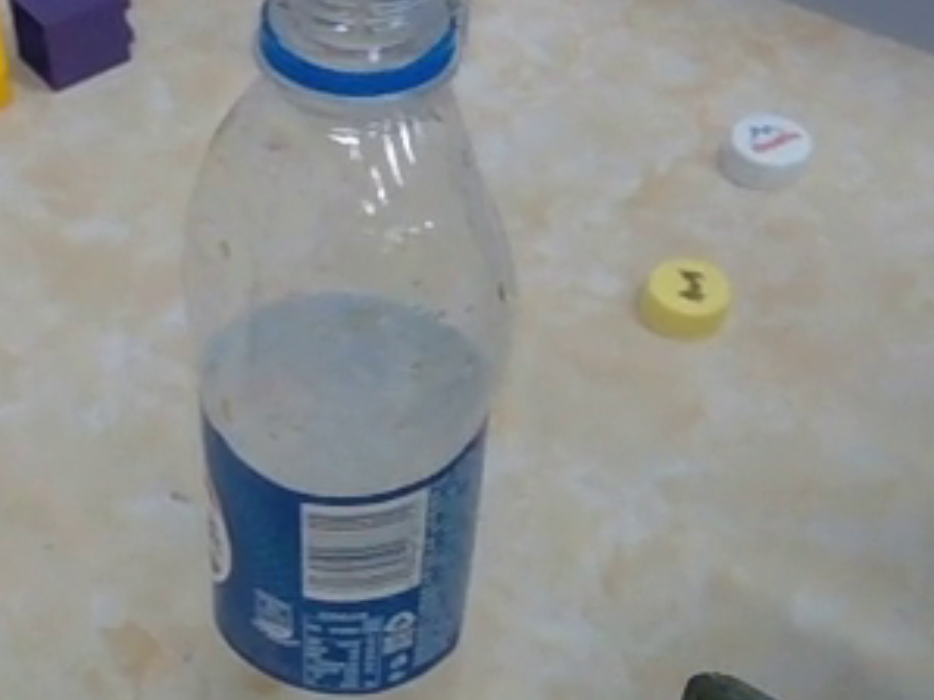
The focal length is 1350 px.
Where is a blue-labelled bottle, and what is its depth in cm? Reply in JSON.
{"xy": [345, 242], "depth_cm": 22.6}
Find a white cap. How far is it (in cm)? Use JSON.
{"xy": [770, 145], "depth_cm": 51.9}
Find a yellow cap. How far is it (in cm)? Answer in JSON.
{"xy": [685, 295], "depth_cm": 47.4}
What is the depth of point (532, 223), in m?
0.510
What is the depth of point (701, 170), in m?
0.527
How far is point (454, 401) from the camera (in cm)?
25.1
